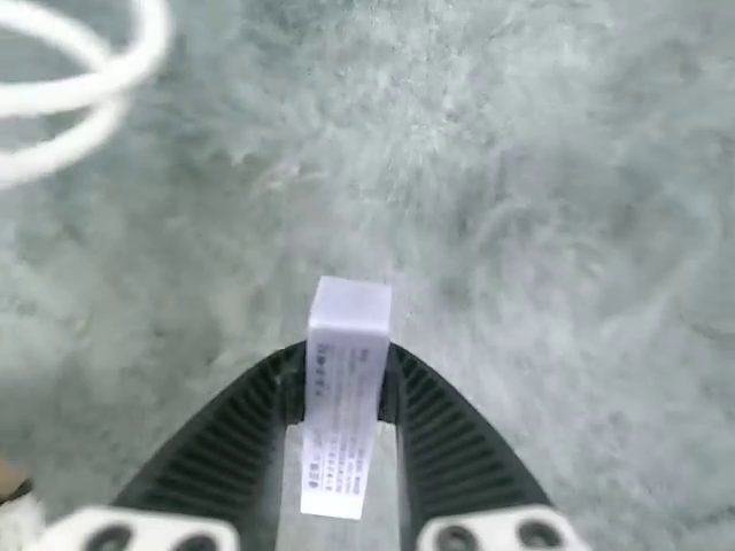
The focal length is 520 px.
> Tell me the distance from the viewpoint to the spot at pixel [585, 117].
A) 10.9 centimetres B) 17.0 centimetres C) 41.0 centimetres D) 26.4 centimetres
B
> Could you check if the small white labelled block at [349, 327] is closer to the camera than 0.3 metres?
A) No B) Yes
B
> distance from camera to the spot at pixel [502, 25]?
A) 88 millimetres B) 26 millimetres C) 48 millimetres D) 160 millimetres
D
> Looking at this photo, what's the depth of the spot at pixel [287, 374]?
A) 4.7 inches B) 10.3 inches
A
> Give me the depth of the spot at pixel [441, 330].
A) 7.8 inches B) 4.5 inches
A
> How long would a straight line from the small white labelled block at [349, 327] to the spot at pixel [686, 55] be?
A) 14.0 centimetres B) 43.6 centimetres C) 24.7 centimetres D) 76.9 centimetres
A
